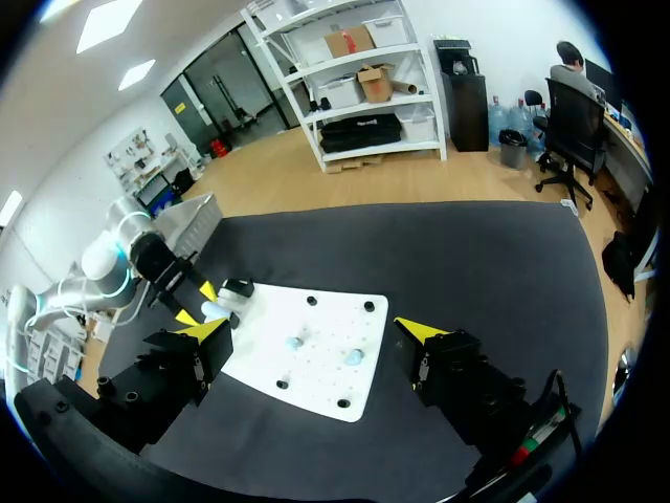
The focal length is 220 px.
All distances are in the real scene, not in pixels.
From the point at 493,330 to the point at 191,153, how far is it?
5.146 metres

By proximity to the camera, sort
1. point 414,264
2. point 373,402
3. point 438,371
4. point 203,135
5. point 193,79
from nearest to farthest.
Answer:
1. point 438,371
2. point 373,402
3. point 414,264
4. point 193,79
5. point 203,135

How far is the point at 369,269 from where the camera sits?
12.23 inches

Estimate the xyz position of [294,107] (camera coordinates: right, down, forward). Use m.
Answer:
(-0.216, -1.138, 1.577)

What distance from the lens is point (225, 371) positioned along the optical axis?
27.1 cm

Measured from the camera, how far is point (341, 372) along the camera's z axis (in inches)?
8.85

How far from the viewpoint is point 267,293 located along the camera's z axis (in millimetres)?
345

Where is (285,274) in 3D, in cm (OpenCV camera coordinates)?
(-5.9, 4.9, 36.5)

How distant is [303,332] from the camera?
10.92 inches

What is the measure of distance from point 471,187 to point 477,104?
0.723 meters

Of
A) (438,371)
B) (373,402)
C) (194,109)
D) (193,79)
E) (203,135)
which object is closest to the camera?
(438,371)

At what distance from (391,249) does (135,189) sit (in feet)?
14.530

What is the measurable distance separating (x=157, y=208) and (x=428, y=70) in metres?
3.933

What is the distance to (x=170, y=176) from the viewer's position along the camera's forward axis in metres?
3.436

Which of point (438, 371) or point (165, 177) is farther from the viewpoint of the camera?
point (165, 177)

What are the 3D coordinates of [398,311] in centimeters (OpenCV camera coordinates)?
(9.5, 8.2, 25.2)

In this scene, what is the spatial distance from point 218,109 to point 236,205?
2504 millimetres

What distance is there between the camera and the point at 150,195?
296.7 cm

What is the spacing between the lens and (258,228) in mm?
488

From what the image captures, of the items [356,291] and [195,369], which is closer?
[195,369]

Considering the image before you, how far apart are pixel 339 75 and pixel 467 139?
4.117 feet

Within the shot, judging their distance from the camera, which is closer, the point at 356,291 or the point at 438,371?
the point at 438,371

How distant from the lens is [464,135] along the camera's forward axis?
1422 mm
